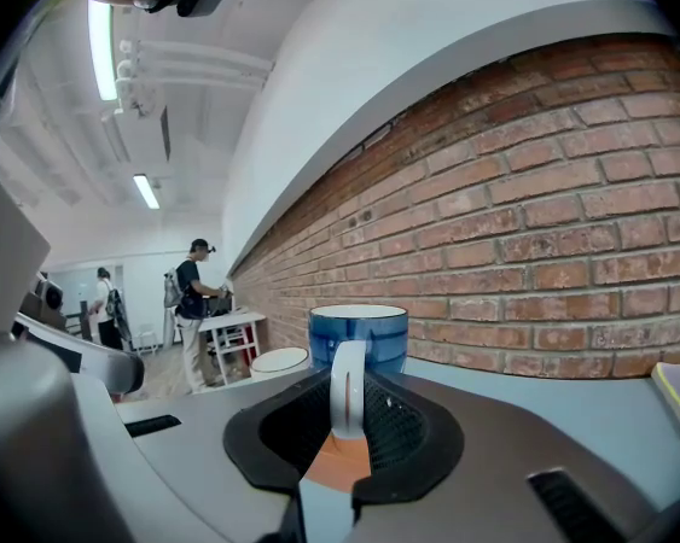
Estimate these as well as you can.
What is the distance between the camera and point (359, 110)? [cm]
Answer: about 36.6cm
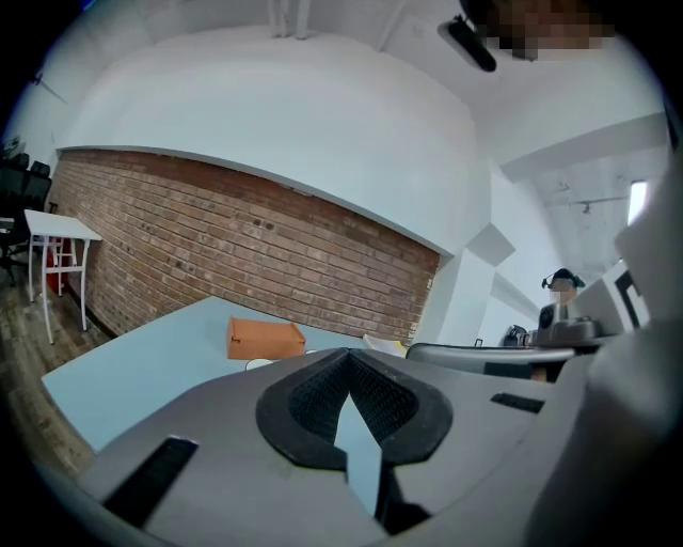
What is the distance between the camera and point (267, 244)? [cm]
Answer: about 76.1cm
